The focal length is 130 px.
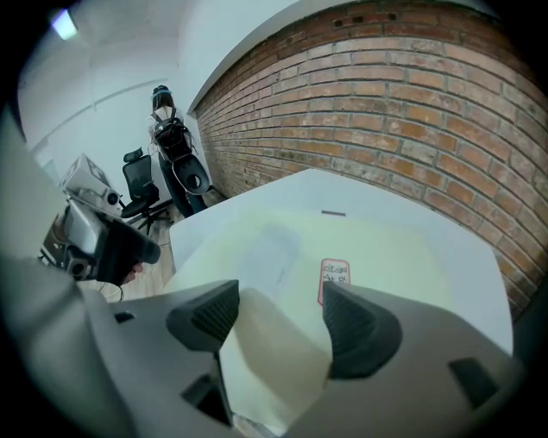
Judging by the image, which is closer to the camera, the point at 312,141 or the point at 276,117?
the point at 312,141

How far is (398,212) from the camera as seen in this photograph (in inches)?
10.67

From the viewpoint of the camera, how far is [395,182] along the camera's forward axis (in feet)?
1.087

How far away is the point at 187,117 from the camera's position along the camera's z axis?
1.604m

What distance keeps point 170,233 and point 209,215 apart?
0.358ft

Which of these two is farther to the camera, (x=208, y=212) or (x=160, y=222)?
(x=160, y=222)

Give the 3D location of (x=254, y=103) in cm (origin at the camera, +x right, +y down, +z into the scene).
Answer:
(-13.0, -72.3, 65.2)

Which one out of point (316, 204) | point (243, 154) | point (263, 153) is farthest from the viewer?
point (243, 154)

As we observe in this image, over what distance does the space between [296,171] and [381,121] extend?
17.68 inches

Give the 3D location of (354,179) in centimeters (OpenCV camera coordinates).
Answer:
(31.4, -15.5, 45.1)

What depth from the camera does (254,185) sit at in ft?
3.618

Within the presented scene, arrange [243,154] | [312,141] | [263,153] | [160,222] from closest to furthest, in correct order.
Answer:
[312,141] < [263,153] < [243,154] < [160,222]

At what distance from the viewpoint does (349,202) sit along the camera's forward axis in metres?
0.328

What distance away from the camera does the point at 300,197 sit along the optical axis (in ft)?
1.181

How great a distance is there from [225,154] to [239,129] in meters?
0.476

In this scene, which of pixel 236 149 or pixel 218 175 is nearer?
pixel 236 149

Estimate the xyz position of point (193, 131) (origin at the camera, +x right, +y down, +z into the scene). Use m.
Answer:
(-1.361, -1.463, 1.764)

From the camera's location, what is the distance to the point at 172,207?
2.012 metres

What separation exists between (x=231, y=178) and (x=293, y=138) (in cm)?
104.4

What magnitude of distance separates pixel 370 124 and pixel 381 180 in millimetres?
197

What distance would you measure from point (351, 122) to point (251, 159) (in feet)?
2.504

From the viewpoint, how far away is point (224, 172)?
1533 mm

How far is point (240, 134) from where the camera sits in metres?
0.916
